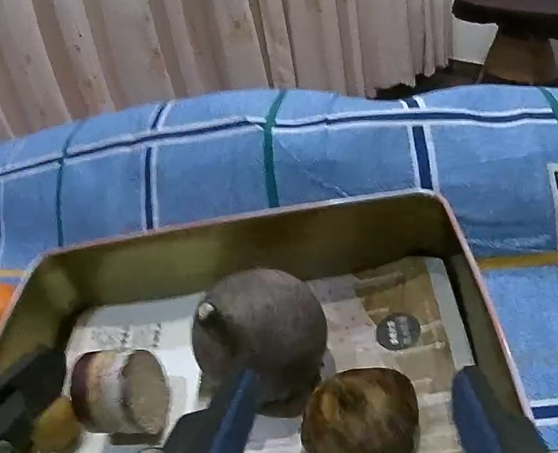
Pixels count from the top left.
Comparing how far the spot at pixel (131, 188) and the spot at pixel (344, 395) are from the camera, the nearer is the spot at pixel (344, 395).
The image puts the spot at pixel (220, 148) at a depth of 23 cm.
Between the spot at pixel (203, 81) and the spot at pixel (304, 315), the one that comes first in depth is the spot at pixel (304, 315).
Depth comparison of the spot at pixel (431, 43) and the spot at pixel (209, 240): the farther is the spot at pixel (431, 43).
